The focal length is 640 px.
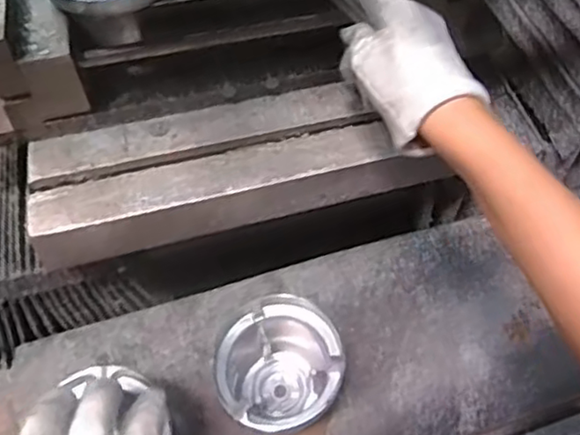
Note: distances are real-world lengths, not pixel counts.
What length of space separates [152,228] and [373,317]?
0.704ft

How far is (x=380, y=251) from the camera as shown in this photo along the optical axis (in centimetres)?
60.6

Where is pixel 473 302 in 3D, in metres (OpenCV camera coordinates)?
(0.165, 0.074, 0.572)

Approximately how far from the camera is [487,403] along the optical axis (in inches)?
21.09

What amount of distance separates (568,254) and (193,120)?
0.284m

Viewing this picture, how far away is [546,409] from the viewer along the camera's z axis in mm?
528

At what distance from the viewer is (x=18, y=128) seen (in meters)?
0.467

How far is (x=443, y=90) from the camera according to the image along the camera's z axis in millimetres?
353

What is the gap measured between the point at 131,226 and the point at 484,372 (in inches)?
12.12

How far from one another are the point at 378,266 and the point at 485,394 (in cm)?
14.1

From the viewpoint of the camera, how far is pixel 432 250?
605 mm

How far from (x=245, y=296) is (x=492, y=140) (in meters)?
0.300

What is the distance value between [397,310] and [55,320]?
0.935 feet

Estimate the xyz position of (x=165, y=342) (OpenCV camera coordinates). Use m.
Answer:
(-0.100, 0.098, 0.571)

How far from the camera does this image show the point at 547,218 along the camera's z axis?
1.124 ft

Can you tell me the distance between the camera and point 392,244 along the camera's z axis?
2.006ft

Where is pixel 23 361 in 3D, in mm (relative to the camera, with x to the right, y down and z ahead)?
(-210, 110, 572)

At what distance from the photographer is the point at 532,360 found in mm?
541
